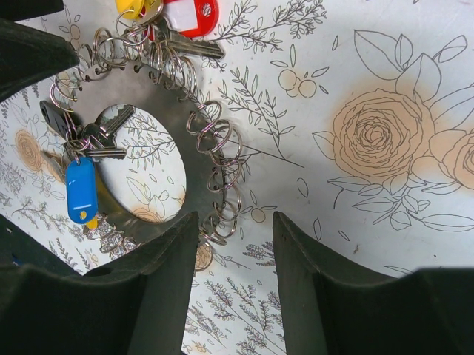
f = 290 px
Mirror the photo across its vertical centre line. From the blue tag at pixel (81,191), which way is the silver key at pixel (204,48) now, right or left?
1) left 2) right
1) left
Moving the yellow tag at pixel (92,222) the greatest distance sideways to touch a side border, which border, right or left, would it touch?
1) left 2) right
2) right
If the aim is to nudge the silver key at pixel (204,48) so it ends up nearer the blue tag at pixel (81,191), should the gripper contact the silver key at pixel (204,48) on its right or left side from the camera's perspective?
1) left 2) right
2) right
In pixel coordinates with the origin at the top-left and y increasing downward, which has the smaller y value: the silver key at pixel (204,48) or the yellow tag at pixel (92,222)?
1) the silver key 2) the yellow tag
1) the silver key
